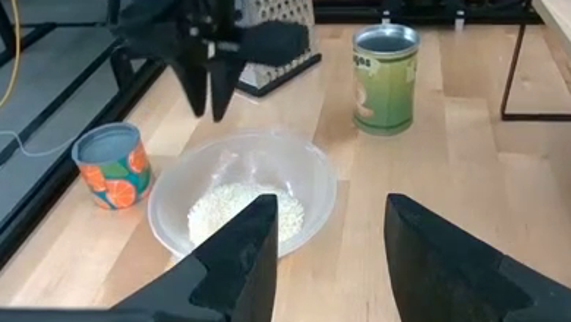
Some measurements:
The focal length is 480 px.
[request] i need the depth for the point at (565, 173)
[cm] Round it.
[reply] 44 cm
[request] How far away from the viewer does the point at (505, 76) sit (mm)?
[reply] 575 mm
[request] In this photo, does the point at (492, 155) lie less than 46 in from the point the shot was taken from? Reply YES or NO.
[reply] YES
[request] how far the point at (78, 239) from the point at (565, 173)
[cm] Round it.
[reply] 45 cm
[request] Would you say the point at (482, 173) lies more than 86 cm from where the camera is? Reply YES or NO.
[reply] NO
